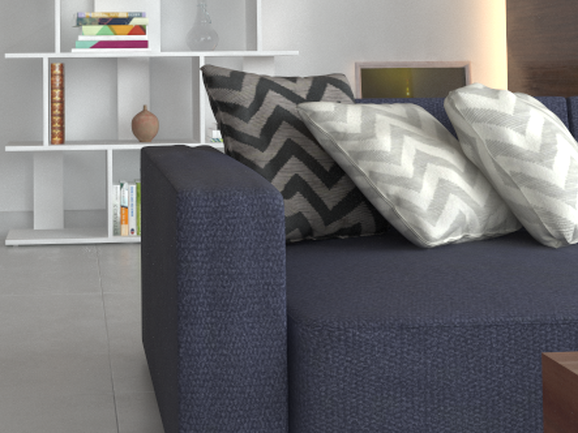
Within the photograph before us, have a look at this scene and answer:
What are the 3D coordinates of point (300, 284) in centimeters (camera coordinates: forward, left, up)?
(207, -2, -12)

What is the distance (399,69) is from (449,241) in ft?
8.62

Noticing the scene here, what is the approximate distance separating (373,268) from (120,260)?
2.14 m

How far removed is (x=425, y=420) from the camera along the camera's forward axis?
1.87 m

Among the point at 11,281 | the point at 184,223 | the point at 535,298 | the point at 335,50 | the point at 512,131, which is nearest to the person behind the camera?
the point at 184,223

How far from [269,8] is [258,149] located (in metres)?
2.45

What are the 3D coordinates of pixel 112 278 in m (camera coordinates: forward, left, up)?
(3.81, 0.57, -0.20)

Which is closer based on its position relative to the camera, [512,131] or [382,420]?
[382,420]

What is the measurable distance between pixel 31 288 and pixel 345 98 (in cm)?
143

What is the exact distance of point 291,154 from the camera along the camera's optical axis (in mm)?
2479

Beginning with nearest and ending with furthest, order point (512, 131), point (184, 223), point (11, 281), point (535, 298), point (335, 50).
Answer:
point (184, 223) < point (535, 298) < point (512, 131) < point (11, 281) < point (335, 50)

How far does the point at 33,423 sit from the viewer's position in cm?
231

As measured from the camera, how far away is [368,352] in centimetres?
185

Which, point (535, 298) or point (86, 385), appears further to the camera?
point (86, 385)

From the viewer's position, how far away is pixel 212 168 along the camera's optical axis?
2.05m

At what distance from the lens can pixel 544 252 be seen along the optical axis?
7.73 feet

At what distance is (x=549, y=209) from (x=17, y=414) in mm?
1140

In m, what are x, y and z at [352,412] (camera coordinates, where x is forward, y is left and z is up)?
(1.85, -0.09, -0.29)

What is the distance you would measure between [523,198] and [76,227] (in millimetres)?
2690

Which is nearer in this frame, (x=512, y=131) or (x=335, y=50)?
(x=512, y=131)

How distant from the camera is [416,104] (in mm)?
2778

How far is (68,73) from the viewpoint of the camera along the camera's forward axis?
4.68 m

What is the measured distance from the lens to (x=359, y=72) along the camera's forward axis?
16.0 feet
